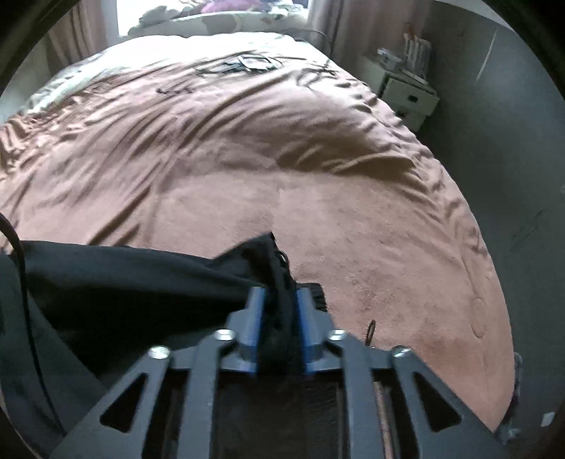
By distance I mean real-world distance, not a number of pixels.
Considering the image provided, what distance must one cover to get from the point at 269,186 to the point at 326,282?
11.8 centimetres

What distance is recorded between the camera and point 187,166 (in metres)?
0.233

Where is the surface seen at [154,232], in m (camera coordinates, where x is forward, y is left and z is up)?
(0.194, 0.127, 0.010)

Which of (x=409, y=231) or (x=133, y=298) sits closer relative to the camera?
(x=133, y=298)

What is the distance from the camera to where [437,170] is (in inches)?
12.67

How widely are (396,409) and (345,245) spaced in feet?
0.582

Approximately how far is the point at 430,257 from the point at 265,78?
0.410 metres

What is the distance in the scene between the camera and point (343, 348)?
0.234ft

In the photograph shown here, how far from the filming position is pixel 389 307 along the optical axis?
189 mm

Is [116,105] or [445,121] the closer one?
[116,105]

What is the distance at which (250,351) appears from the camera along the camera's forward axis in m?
0.071

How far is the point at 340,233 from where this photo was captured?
0.729 feet

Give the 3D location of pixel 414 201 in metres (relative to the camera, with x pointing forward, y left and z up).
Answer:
(0.262, -0.179, 0.056)

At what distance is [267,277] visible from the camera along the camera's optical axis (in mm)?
139

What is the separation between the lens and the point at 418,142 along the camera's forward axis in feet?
1.185

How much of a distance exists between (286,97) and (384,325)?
330 millimetres

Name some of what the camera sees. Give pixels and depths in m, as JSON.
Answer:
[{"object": "pants", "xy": [123, 282], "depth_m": 0.107}]

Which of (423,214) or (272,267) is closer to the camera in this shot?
(272,267)
